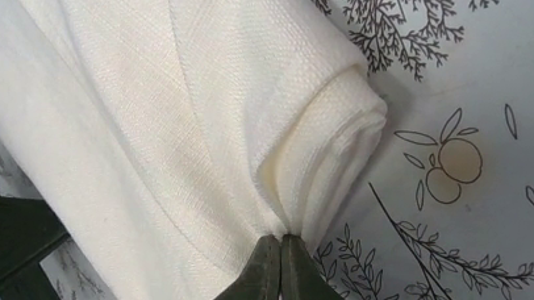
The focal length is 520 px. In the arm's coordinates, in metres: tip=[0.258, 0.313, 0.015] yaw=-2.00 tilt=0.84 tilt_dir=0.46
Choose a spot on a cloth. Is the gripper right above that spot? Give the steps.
Cloth: pixel (190, 113)
Spot straight below the gripper: (297, 240)
Offset right in the picture ≈ -0.028 m
Offset up in the picture ≈ 0.037 m
Picture right, in the arm's axes = (cos(yaw), sin(yaw)) = (cos(-2.00), sin(-2.00)) = (-0.416, -0.909)
Picture up, in the arm's axes = (-sin(yaw), cos(yaw)) = (0.909, -0.416)
Move = offset right × picture right + offset up × picture up = -0.028 × (-0.416, -0.909) + 0.037 × (0.909, -0.416) = (0.045, 0.010) m
Target = tip + move = (0.258, 0.313) + (0.045, 0.010) = (0.303, 0.323) m
Length of the move = √(0.045² + 0.010²) = 0.046 m
Lined up (within 0.02 m)? 0.046 ≥ 0.02, so no
